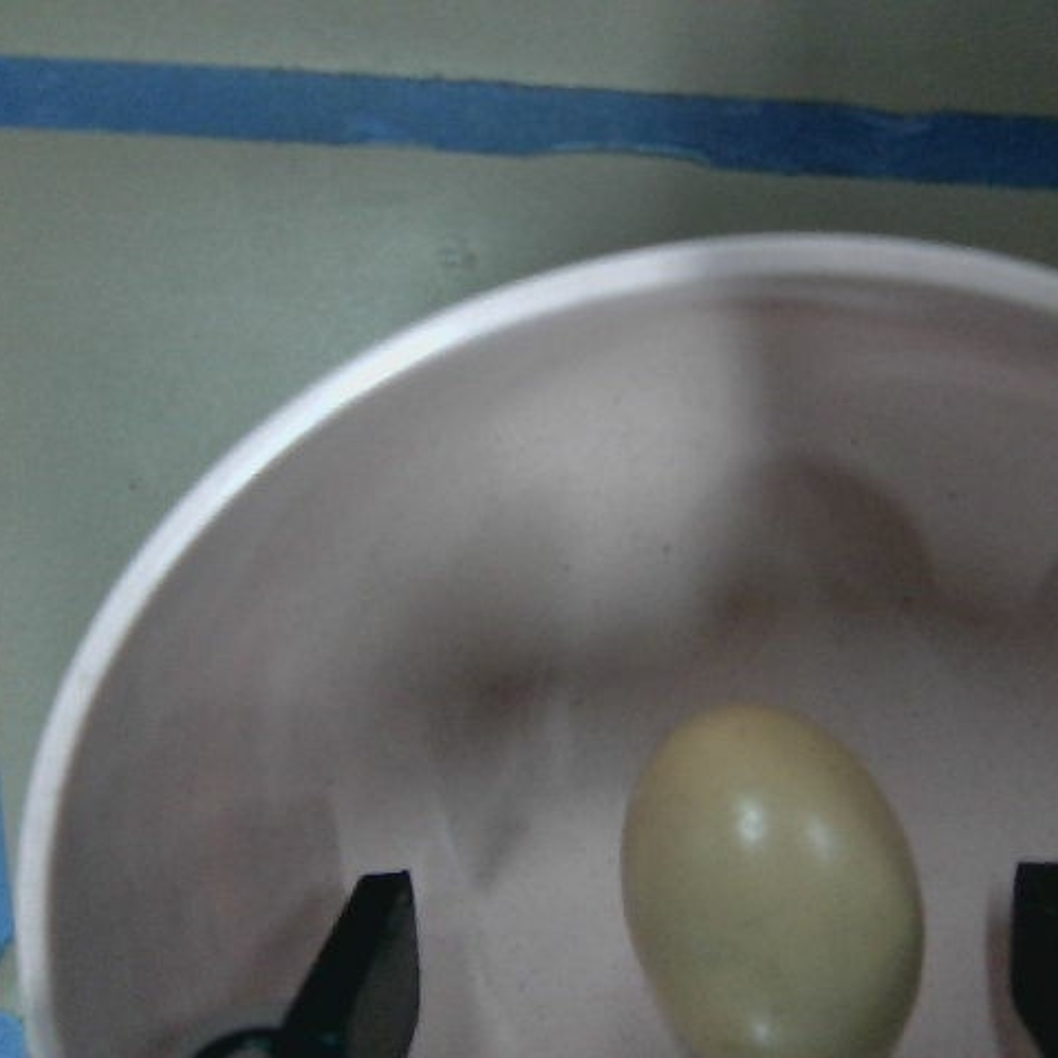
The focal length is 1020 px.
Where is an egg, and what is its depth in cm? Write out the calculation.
Position in the image: (770, 893)
Edge pixels: (622, 881), (915, 881)
Size in pixels = 915 - 622 = 293 px
True size ≈ 4.2 cm
Distance from the camera = focal length * true size / size in pixels = 1020 * 4.2 / 293 = 14.6 cm
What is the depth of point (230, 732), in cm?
12.6
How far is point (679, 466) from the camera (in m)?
0.149
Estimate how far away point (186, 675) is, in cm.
11.2
